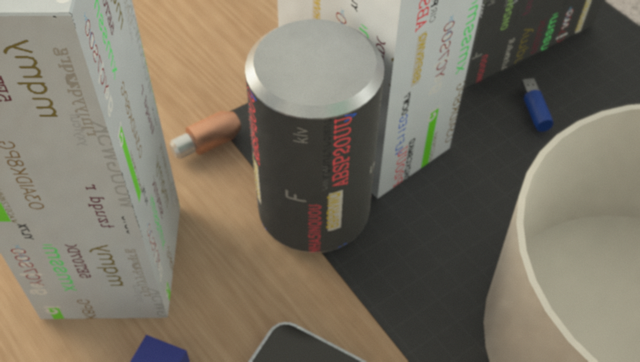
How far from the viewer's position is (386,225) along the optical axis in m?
0.453

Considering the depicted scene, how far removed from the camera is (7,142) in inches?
11.74

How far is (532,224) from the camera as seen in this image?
1.402ft

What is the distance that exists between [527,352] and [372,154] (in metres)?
0.123

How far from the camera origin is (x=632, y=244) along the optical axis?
1.450 feet

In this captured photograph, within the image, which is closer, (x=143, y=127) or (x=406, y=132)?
(x=143, y=127)

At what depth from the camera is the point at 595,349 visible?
402 millimetres

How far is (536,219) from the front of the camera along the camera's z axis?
1.396 ft

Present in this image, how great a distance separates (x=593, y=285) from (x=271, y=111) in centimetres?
20.9

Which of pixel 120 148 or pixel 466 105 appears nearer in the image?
pixel 120 148

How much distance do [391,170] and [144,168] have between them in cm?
15.4

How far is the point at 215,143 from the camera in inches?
18.78

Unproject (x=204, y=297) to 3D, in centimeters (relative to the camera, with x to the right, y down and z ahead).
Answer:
(-6.4, 6.4, 42.4)

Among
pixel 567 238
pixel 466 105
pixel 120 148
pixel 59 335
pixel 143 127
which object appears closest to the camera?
pixel 120 148

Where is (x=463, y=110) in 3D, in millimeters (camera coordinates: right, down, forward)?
(95, -47, 509)

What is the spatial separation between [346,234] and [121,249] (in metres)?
0.128

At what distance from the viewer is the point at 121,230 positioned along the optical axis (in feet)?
1.142
